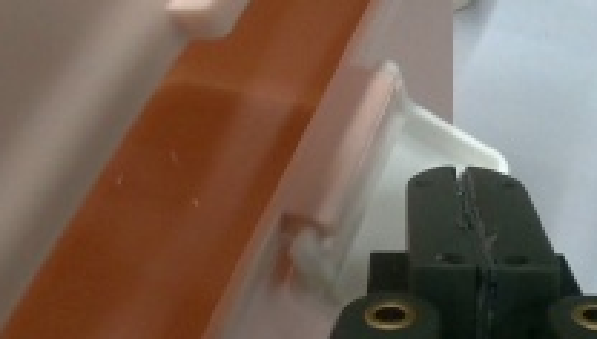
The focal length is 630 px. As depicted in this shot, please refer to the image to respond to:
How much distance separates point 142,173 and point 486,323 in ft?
0.732

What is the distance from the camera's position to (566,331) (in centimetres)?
6.6

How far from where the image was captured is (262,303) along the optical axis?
0.089 metres

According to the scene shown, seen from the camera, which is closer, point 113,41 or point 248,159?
point 113,41

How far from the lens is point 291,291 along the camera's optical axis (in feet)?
0.311

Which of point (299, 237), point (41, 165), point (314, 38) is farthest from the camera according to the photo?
point (314, 38)

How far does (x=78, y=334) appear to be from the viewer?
0.243 metres

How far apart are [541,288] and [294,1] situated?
18.6 centimetres

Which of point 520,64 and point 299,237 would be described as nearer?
point 299,237

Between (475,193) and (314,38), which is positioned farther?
(314,38)

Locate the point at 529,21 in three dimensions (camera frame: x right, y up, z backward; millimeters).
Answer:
(111, 71, -291)

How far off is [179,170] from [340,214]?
7.70 inches

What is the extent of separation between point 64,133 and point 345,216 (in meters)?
0.040

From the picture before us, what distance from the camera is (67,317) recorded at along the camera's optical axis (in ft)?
0.816

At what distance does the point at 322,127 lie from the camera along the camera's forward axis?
0.324 feet

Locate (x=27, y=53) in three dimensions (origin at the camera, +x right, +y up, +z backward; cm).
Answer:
(-2.5, 1.1, -6.5)

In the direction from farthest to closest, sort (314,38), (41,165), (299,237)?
(314,38) → (299,237) → (41,165)

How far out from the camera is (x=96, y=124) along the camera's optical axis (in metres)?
0.068

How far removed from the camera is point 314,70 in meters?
0.267

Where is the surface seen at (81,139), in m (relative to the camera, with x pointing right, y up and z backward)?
(-0.021, 0.003, -0.067)

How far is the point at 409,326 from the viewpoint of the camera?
0.069 metres

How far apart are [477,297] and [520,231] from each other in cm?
1.4
